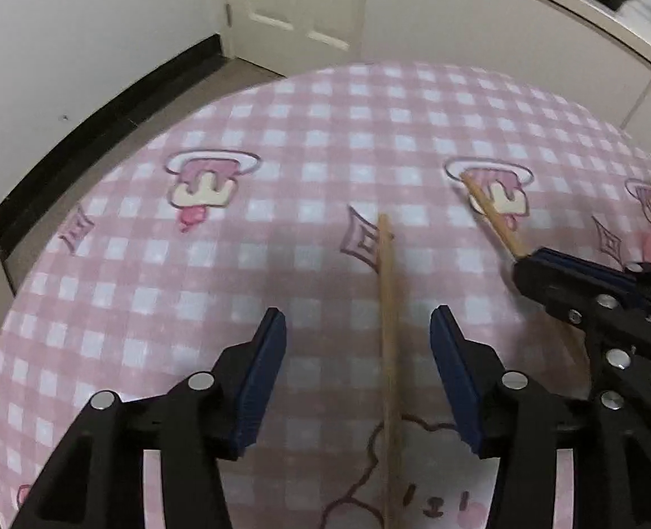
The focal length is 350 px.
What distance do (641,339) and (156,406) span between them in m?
0.133

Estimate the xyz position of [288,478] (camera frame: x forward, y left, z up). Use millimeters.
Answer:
(110, 15, -79)

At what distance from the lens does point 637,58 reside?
0.670ft

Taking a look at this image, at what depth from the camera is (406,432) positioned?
0.118 m

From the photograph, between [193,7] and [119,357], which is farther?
[193,7]

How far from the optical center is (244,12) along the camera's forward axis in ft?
3.710

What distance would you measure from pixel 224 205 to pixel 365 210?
6.8 centimetres

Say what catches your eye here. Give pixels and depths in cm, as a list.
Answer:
- white counter (525, 20): 26.6 cm
- pink checked tablecloth (221, 274): 14.6 cm

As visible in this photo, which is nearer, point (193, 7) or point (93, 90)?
point (93, 90)

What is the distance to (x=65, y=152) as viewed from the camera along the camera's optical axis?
1.051m

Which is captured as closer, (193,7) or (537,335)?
(537,335)

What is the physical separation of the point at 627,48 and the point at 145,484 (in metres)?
0.503

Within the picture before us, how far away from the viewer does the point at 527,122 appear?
0.193 m

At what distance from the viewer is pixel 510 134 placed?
0.187 m

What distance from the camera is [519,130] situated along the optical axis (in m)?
0.189

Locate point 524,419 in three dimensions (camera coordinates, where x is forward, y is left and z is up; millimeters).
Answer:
(61, -42, -35)

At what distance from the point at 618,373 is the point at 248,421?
9.3cm

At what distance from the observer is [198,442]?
62mm
